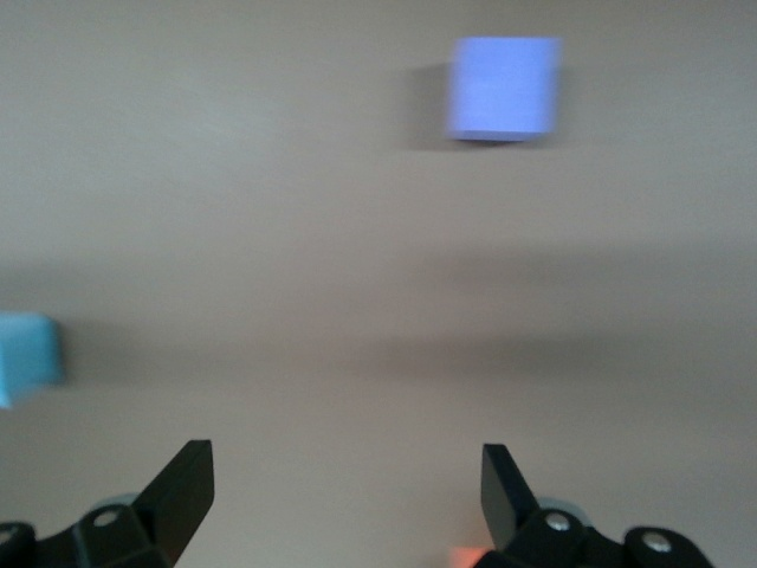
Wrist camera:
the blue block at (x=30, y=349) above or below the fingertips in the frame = above
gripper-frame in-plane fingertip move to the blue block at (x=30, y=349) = 12.0 inches left and 1.0 inches down
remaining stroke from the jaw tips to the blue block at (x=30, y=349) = 9.7 inches
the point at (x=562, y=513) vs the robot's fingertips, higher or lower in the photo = lower
